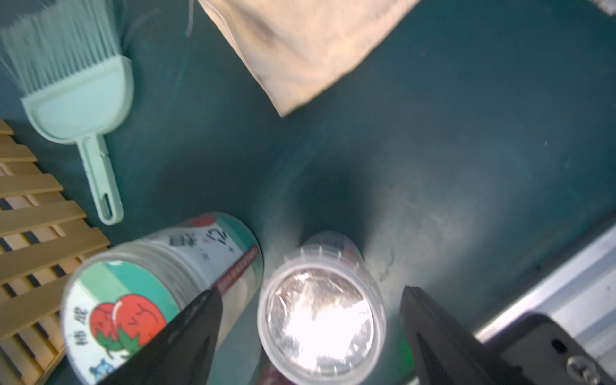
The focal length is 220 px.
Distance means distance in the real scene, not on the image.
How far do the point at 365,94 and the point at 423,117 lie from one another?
0.154ft

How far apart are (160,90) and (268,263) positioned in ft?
0.577

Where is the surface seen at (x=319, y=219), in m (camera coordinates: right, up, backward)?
(0.009, -0.031, -0.182)

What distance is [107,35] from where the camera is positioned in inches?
7.80

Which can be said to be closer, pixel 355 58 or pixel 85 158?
pixel 355 58

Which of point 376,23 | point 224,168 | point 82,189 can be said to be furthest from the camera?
point 82,189

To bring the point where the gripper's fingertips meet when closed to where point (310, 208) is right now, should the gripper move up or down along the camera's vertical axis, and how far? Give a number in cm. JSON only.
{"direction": "up", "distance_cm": 2.8}

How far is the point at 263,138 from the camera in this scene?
18.5cm

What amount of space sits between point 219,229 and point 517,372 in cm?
15.5

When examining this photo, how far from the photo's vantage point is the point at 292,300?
0.395 feet

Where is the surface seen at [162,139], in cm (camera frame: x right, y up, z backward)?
(-13.6, 3.6, -20.0)

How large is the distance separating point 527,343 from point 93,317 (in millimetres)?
272

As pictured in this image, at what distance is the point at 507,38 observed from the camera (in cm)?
15.3

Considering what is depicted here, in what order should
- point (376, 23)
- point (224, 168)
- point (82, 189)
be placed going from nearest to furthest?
1. point (376, 23)
2. point (224, 168)
3. point (82, 189)

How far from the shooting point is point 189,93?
0.193 metres

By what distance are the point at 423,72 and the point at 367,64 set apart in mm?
42

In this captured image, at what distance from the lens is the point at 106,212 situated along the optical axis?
0.210m

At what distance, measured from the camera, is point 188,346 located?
0.075 metres

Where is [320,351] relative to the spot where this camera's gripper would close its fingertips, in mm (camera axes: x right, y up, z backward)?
(6, -41, -28)

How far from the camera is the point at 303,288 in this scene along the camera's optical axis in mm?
118

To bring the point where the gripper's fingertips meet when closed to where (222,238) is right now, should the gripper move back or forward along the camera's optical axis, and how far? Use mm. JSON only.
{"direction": "forward", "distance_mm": 54}

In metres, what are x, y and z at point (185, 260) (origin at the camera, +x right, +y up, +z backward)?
(-0.068, -0.041, -0.119)

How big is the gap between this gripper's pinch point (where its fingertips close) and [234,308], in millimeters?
74

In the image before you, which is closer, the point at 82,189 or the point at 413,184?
the point at 413,184

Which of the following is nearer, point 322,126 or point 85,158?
point 322,126

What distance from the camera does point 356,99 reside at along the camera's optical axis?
0.171 m

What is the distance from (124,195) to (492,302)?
0.333 m
